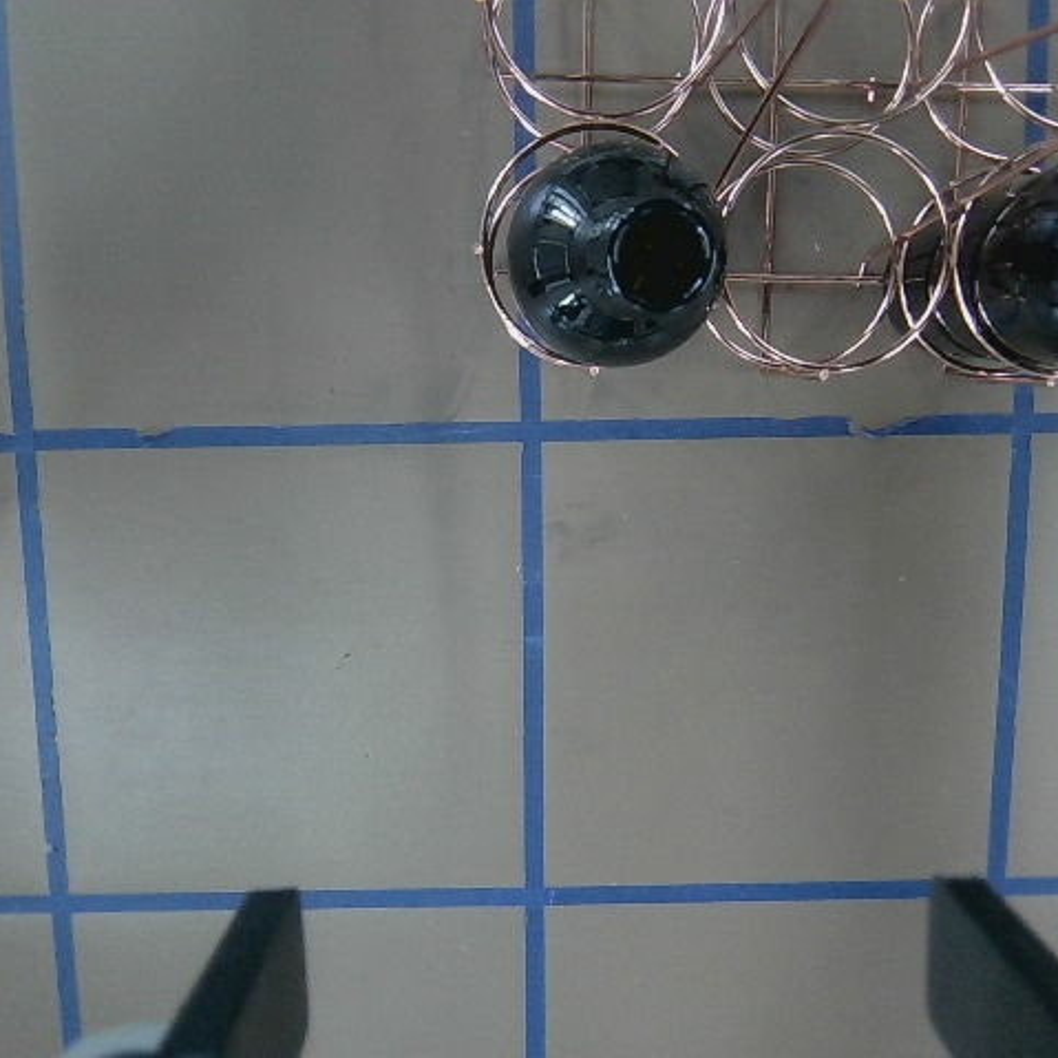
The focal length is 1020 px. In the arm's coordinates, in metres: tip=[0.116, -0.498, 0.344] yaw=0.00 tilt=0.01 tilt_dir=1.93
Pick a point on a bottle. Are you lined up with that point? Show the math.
Bottle: at (612, 228)
Going straight down, the gripper lands at: (561, 587)
Offset right in the picture ~ 0.008 m
Offset up in the picture ~ 0.121 m
Picture right, in the arm's axes = (cos(yaw), sin(yaw)) = (cos(0.00), sin(0.00)) = (1.000, 0.000)
Picture up, in the arm's axes = (-sin(yaw), cos(yaw)) = (0.000, 1.000)
Move = offset right * picture right + offset up * picture up = 0.008 * (1.000, 0.000) + 0.121 * (0.000, 1.000) = (0.008, 0.121) m
Goal = tip + move = (0.116, -0.498) + (0.008, 0.121) = (0.124, -0.377) m
Length of the move = sqrt(0.008**2 + 0.121**2) = 0.121 m
Lined up (within 0.02 m)? 0.121 >= 0.02, so no
